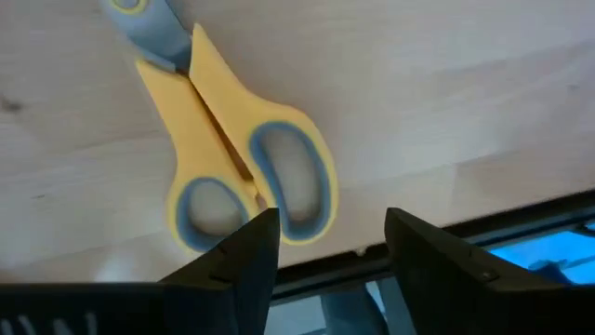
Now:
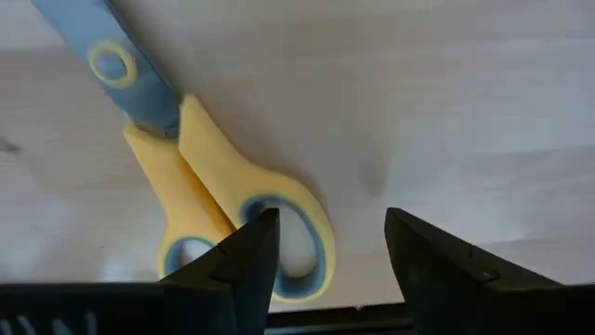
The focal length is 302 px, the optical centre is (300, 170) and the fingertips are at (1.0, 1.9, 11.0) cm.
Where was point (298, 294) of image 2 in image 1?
[304, 235]
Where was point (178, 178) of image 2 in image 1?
[191, 113]
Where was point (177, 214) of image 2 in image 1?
[188, 156]
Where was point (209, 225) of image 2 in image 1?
[219, 162]
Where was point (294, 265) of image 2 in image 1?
[298, 204]
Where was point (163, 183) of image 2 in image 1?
[175, 122]
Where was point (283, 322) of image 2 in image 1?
[289, 275]
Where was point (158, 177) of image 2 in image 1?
[167, 115]
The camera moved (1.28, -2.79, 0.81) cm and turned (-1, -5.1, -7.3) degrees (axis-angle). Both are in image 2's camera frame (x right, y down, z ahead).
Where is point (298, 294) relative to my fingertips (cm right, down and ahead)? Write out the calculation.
Same point in image 1: (304, 235)
Lens distortion: small
Without the rotation = (304, 235) rotated by (1, 5.1, 7.3) degrees = (323, 231)
Disparity in y = 231 - 294 = -63 px
Pixels from centre = 231 - 170 = 61 px
Depth = (focal length * move down - pixels from centre * move ahead) / disparity = (302 * (-2.79) - 61 * 0.81) / (-63) = (-842.58 - 49.41) / (-63) = -891.99 / (-63) = 14.2 cm
Right of the camera = (x - centre x) * depth / focal length = (298 - 300) * 14.2 / 302 = -0.1 cm
Down from the camera = (y - centre y) * depth / focal length = (294 - 170) * 14.2 / 302 = 5.8 cm
From the fingertips = (right, down, depth) - fingertips = (-0.1, 5.8, 14.2) - (1.0, 1.9, 11.0) = (-1.1, 3.9, 3.2) cm
Between the fingers? no
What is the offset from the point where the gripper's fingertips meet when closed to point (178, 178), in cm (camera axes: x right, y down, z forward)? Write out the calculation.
Same point in image 1: (191, 113)
Lens distortion: small
Without the rotation = (191, 113) rotated by (1, 5.1, 7.3) degrees = (228, 98)
Disparity in y = 98 - 178 = -80 px
Pixels from centre = 98 - 170 = -72 px
Depth = (focal length * move down - pixels from centre * move ahead) / disparity = (302 * (-2.79) - (-72) * 0.81) / (-80) = (-842.58 - (-58.32)) / (-80) = -784.26 / (-80) = 9.8 cm
Right of the camera = (x - centre x) * depth / focal length = (178 - 300) * 9.8 / 302 = -4.0 cm
Down from the camera = (y - centre y) * depth / focal length = (178 - 170) * 9.8 / 302 = 0.3 cm
From the fingertips = (right, down, depth) - fingertips = (-4.0, 0.3, 9.8) - (1.0, 1.9, 11.0) = (-5.0, -1.6, -1.2) cm
Between the fingers? no
